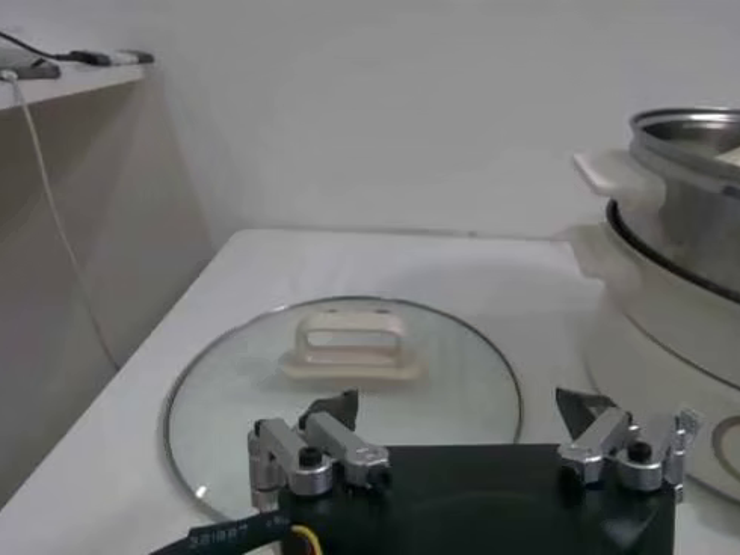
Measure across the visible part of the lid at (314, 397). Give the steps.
Real span: about 28.4 cm
Edges: (164, 439), (496, 347)
Span in pixels = sqrt((496 - 164)^2 + (439 - 347)^2) = 345 px
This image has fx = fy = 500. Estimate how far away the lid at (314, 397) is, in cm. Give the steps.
Depth = focal length * real span / span in pixels = 500 * 28.4 / 345 = 41.2 cm
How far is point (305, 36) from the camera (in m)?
0.597
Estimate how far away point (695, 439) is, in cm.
32.7
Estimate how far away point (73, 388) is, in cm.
82.6
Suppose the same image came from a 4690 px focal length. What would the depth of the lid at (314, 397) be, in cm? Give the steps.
Depth = focal length * real span / span in pixels = 4690 * 28.4 / 345 = 386.1 cm
